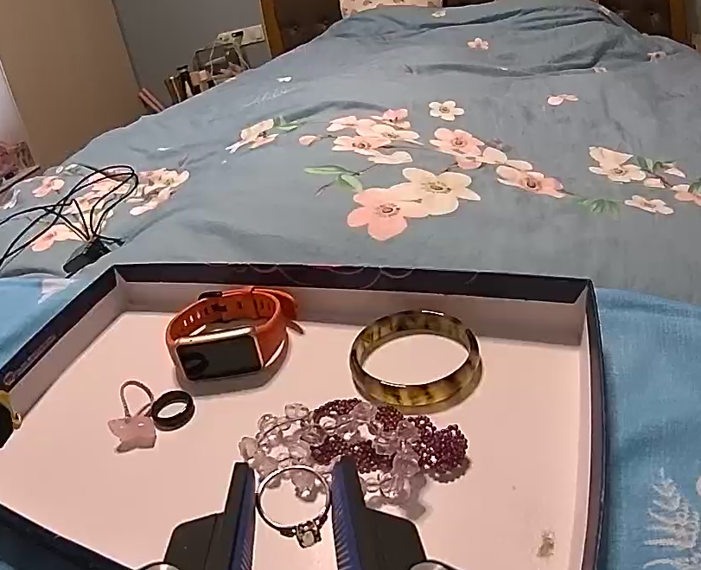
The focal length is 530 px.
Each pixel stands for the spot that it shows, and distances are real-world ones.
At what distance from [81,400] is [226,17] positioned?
2.547 meters

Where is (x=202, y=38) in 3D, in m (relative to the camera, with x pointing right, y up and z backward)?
(-0.717, 1.288, -2.455)

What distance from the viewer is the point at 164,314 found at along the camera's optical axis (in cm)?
33.0

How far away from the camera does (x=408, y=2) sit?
1.825 m

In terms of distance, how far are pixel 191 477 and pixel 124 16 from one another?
301.6 cm

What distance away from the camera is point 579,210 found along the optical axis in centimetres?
52.1

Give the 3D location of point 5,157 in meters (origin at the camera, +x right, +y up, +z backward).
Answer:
(-1.648, 0.676, -2.150)

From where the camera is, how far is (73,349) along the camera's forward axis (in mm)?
302

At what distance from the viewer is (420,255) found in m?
0.472

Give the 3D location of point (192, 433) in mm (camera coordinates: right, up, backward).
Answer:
(-73, -69, -233)

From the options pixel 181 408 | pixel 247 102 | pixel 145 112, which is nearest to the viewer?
pixel 181 408

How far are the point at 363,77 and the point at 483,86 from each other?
251 mm

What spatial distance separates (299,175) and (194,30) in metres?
2.308

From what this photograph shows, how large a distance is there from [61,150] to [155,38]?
0.801 m

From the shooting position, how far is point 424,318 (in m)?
0.271

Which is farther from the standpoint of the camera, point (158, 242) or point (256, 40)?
point (256, 40)

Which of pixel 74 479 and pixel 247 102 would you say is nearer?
pixel 74 479

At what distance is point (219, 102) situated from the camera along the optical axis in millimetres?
1315

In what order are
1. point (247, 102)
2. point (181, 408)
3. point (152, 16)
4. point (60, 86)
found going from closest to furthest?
point (181, 408), point (247, 102), point (60, 86), point (152, 16)

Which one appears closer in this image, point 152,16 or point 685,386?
point 685,386

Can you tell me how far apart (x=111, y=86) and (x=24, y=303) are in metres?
2.633

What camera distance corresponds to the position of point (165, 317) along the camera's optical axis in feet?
1.075

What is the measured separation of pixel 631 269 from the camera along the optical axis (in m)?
0.417
